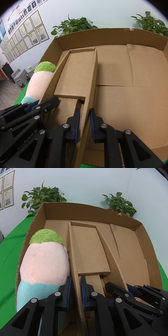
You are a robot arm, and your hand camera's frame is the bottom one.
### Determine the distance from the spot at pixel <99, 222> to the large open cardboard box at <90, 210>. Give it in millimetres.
~68 mm

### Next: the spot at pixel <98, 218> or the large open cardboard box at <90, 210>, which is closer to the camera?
the large open cardboard box at <90, 210>

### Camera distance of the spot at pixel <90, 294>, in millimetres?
~71 mm

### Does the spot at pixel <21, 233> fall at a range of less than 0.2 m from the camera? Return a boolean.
false

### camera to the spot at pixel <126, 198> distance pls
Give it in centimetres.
~86.6 cm

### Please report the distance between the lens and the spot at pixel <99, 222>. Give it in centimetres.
~28.4 cm

